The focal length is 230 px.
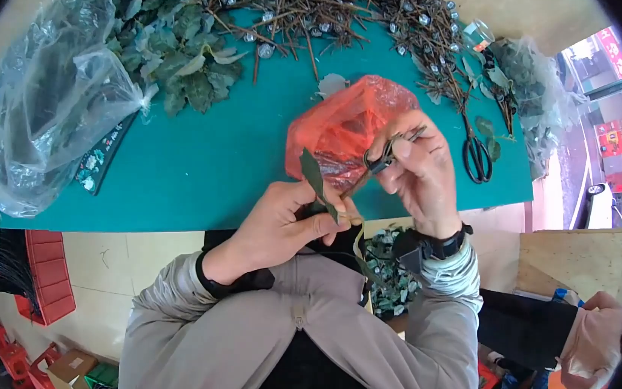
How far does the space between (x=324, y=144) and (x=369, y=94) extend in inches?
4.82

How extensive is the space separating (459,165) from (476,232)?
55.07 inches

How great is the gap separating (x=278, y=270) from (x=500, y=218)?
6.036 feet

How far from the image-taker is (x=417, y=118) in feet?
0.58

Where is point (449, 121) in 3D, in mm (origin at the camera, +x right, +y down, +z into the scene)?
(279, -148, 391)

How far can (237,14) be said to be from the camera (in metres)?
0.34

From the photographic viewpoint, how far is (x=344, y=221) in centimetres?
19.4

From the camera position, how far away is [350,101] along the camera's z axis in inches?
12.96

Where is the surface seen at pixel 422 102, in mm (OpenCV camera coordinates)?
(215, -178, 383)

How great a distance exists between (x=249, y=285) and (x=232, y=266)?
6.1 cm

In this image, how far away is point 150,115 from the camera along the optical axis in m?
0.26

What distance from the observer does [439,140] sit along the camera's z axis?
0.606 ft

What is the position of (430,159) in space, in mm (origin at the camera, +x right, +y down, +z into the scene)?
(99, -30, 172)

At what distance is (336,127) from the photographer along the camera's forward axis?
0.33 m

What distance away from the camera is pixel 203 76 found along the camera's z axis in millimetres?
296

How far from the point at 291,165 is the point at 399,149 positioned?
0.16 meters

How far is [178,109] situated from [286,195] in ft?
0.80

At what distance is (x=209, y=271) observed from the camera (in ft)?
0.72
